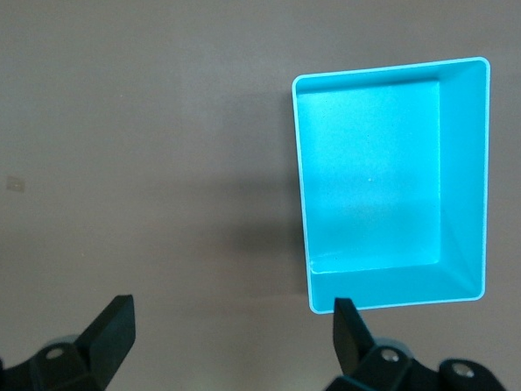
The off-center distance of the blue box at 392,139 from the gripper centerline is twenty-two centimetres to the right.
Moving straight along its axis, the tool tip reaches the level of the blue box at 392,139 after thirty-seven centimetres.
